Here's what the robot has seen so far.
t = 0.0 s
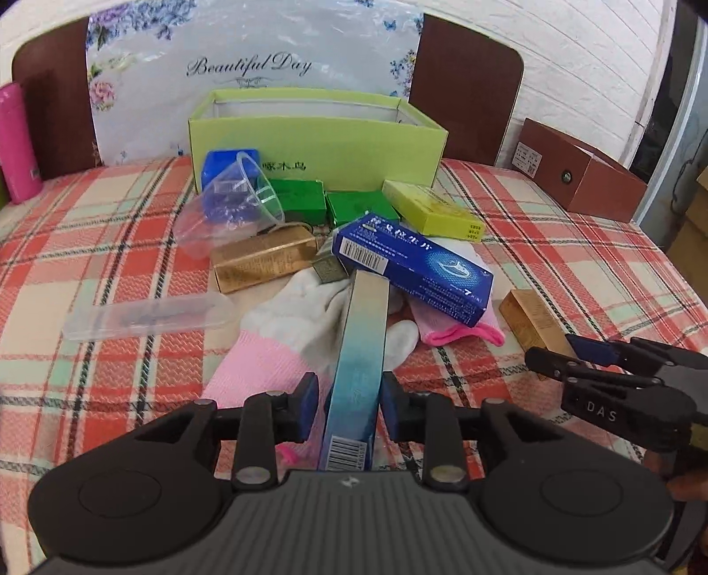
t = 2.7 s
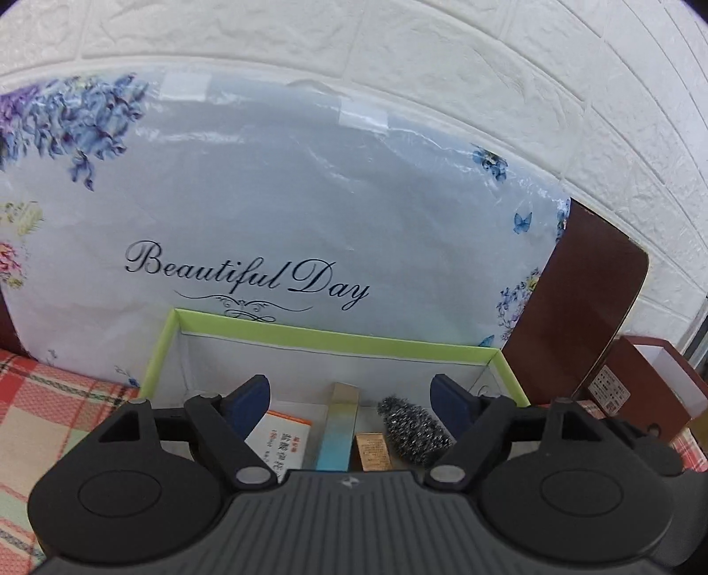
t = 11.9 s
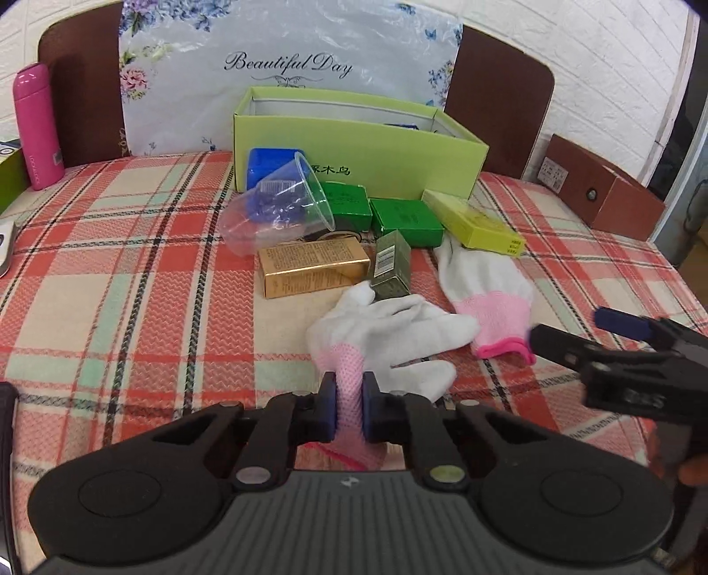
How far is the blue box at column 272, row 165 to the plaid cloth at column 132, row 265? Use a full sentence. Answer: The distance separating the blue box at column 272, row 165 and the plaid cloth at column 132, row 265 is roughly 5.9 inches.
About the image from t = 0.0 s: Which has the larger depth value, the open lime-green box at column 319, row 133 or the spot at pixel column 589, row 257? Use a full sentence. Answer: Measured from the camera, the farther of the open lime-green box at column 319, row 133 and the spot at pixel column 589, row 257 is the spot at pixel column 589, row 257.
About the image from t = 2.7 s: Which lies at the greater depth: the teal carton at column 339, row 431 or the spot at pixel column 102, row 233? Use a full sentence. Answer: Looking at the teal carton at column 339, row 431 and the spot at pixel column 102, row 233, the one further back is the teal carton at column 339, row 431.
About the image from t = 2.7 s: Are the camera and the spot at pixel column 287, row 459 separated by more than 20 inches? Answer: No.
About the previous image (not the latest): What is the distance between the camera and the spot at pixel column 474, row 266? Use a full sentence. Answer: From where the picture was taken, the spot at pixel column 474, row 266 is about 9.4 inches away.
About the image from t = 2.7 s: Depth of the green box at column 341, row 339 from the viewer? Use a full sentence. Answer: From the lens, the green box at column 341, row 339 is about 9.7 inches away.
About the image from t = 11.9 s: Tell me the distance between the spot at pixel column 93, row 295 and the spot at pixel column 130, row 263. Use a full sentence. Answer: The straight-line distance between the spot at pixel column 93, row 295 and the spot at pixel column 130, row 263 is 1.8 inches.
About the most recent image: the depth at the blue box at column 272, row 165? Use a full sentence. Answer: The blue box at column 272, row 165 lies at roughly 10.5 inches from the camera.
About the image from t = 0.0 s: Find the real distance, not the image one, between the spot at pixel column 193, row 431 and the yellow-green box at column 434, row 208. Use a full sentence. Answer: A straight line from the spot at pixel column 193, row 431 to the yellow-green box at column 434, row 208 would be 10.8 inches long.
